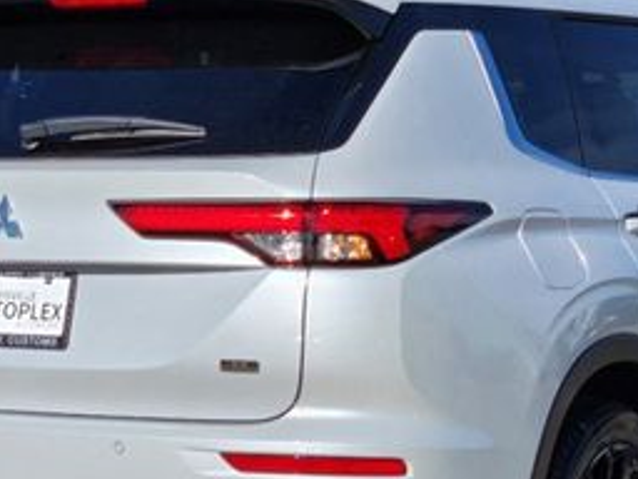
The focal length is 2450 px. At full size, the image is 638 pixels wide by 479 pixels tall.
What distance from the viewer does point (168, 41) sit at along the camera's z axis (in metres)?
5.50

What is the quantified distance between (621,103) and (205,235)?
4.79 feet

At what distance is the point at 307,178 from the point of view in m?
5.06

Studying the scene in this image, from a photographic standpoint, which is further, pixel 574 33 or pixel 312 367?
pixel 574 33

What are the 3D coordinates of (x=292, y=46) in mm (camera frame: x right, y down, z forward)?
(-57, -424, 5407)

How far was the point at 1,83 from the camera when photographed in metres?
5.69

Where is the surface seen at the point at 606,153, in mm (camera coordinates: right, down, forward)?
(696, -208, 5917)

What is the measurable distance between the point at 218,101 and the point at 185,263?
1.36 feet

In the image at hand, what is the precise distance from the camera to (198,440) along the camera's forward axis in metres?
5.10

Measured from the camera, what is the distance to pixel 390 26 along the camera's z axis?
5.43 metres

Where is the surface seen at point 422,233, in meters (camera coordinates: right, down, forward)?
(0.22, -0.01, 5.12)

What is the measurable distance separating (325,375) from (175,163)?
0.57 meters

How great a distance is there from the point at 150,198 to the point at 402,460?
77cm

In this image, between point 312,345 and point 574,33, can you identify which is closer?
point 312,345

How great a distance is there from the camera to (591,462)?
222 inches

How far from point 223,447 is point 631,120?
63.6 inches

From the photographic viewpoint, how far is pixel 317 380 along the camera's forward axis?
503cm

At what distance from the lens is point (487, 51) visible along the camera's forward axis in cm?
563

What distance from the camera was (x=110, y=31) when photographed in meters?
5.61

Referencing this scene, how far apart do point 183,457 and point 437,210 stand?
29.3 inches
